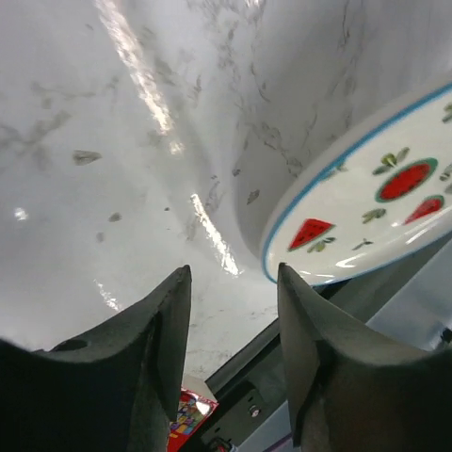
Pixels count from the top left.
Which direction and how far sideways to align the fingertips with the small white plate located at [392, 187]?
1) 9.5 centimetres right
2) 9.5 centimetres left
1
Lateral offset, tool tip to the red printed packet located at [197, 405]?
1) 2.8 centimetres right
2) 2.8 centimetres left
2
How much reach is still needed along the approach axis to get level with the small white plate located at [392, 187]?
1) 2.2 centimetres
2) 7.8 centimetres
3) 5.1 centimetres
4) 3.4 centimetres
2
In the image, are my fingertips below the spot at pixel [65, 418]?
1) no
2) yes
1
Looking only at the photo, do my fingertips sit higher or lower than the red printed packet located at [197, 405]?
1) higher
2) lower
1
